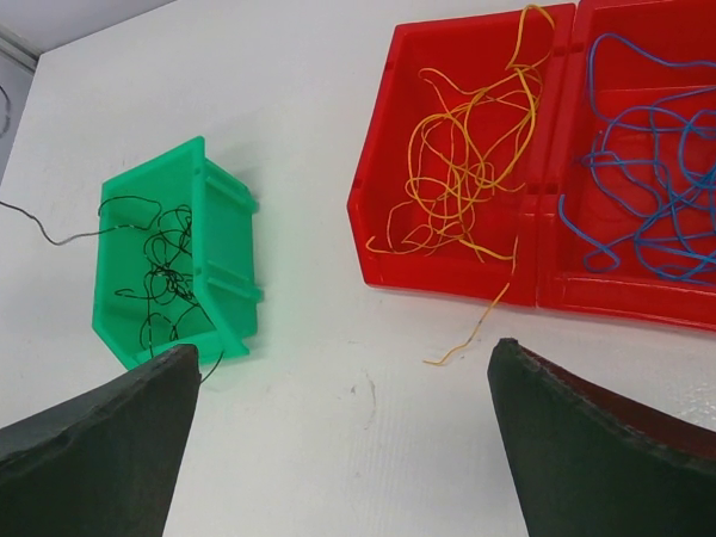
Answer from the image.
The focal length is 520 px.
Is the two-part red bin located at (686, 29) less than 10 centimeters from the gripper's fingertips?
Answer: nope
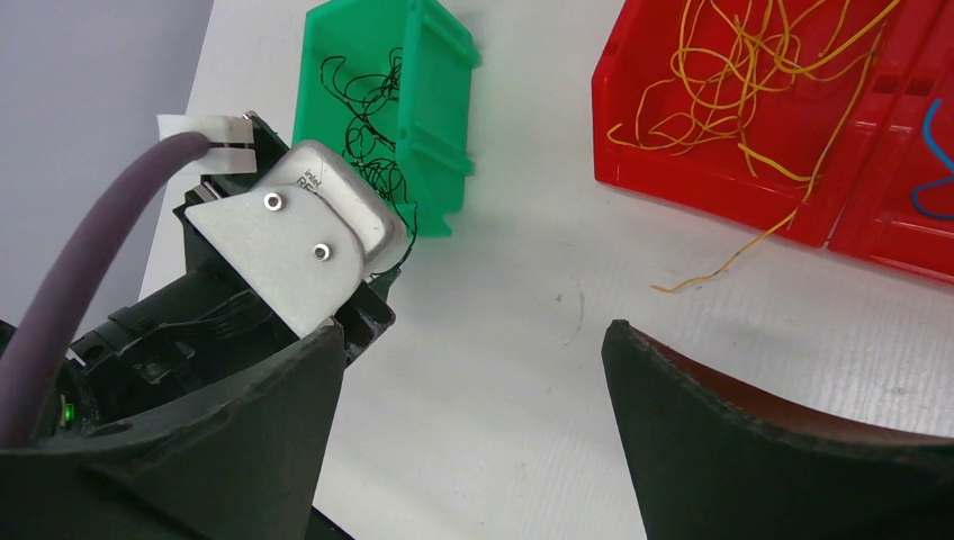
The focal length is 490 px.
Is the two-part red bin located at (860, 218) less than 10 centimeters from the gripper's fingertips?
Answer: nope
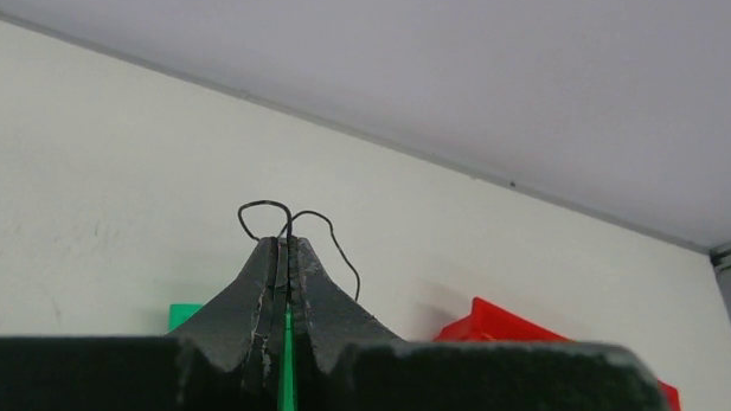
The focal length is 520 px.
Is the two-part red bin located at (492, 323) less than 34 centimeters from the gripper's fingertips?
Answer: nope
